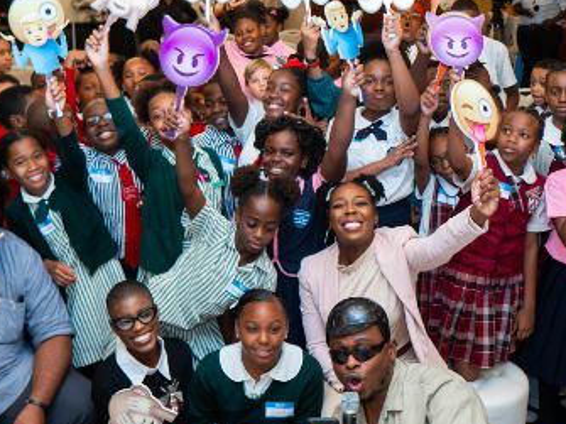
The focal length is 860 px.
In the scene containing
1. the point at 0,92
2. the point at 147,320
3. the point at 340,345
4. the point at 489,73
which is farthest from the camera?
the point at 489,73

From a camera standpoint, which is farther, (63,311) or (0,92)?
(0,92)

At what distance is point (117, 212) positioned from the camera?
3.31 meters

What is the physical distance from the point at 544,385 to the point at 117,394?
1800 millimetres

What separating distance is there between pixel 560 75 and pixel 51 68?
2.03 metres

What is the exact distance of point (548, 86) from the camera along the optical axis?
3.51 metres

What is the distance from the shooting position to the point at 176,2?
993 cm

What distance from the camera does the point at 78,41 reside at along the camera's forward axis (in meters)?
12.3

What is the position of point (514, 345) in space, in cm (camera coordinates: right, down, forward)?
(89, 51, 329)

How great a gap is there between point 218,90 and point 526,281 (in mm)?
1650

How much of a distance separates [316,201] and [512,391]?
3.33 feet

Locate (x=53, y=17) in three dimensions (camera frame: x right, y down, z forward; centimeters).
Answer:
(-86, -73, 320)

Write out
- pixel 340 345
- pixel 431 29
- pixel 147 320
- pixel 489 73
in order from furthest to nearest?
1. pixel 489 73
2. pixel 431 29
3. pixel 147 320
4. pixel 340 345

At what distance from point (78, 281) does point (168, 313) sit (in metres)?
0.37

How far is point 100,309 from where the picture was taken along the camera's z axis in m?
3.19

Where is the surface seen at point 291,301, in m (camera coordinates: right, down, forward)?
(0.03, 0.34, 3.28)

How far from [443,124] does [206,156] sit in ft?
3.68

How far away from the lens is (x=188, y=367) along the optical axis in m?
2.95

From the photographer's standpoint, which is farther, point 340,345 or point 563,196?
point 563,196

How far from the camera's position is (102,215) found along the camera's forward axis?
3.28 metres

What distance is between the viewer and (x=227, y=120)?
4.08 m

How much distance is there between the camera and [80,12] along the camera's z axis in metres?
12.5

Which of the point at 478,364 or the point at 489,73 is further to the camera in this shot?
the point at 489,73
